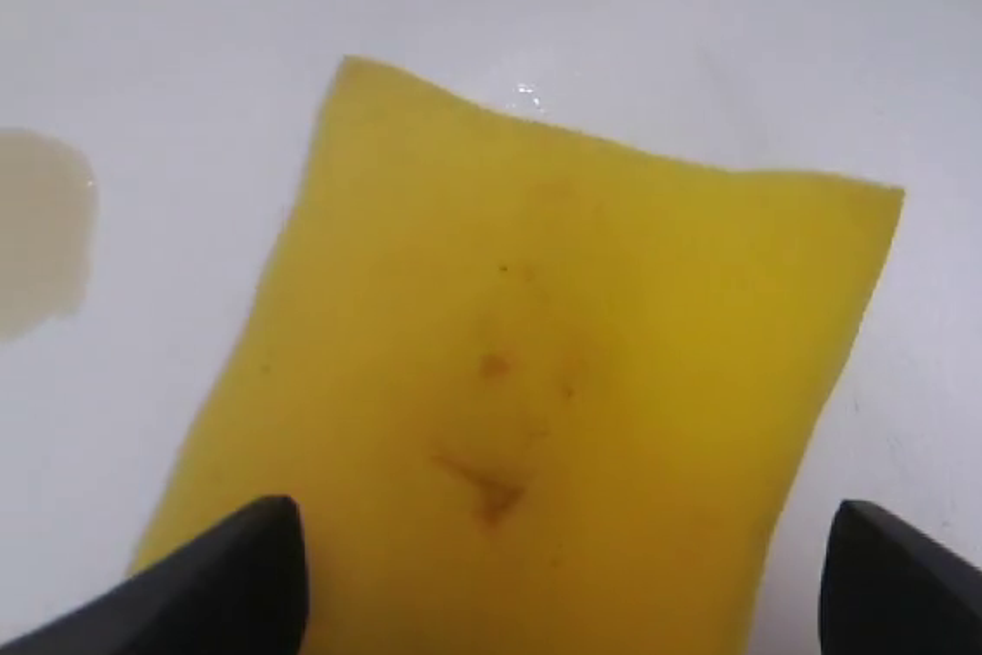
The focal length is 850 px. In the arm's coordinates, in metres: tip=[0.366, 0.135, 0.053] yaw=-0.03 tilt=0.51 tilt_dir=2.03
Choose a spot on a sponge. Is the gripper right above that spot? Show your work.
Sponge: pixel (539, 416)
Where the gripper would land: (580, 591)
Error right in the image ≈ -0.008 m
Error up in the image ≈ 0.027 m
Image right, in the arm's axes = (cos(yaw), sin(yaw)) = (cos(-0.03), sin(-0.03)) = (1.000, -0.030)
Image up, in the arm's axes = (-sin(yaw), cos(yaw)) = (0.030, 1.000)
Move = error right × image right + error up × image up = -0.008 × (1.000, -0.030) + 0.027 × (0.030, 1.000) = (-0.007, 0.027) m
New position = tip + move = (0.366, 0.135) + (-0.007, 0.027) = (0.359, 0.162) m
Length of the move = √((-0.007)² + 0.027²) = 0.028 m
Lined up (within 0.02 m)? 0.028 ≥ 0.02, so no
